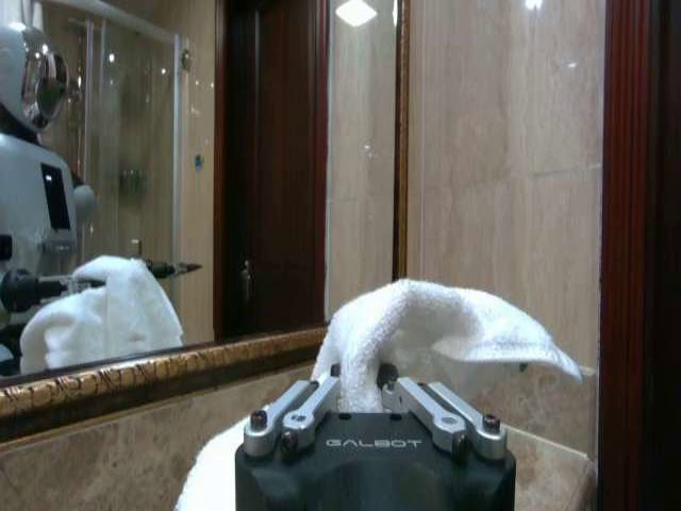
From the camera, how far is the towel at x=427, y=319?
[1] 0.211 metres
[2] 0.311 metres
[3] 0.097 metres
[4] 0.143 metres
1
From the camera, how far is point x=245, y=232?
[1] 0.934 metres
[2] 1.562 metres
2
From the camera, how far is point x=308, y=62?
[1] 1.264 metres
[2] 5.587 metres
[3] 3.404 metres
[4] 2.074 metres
1
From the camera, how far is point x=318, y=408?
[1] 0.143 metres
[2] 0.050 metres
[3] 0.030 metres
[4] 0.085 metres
1
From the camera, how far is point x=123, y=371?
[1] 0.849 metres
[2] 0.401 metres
2
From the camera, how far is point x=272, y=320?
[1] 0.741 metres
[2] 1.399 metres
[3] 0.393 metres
2
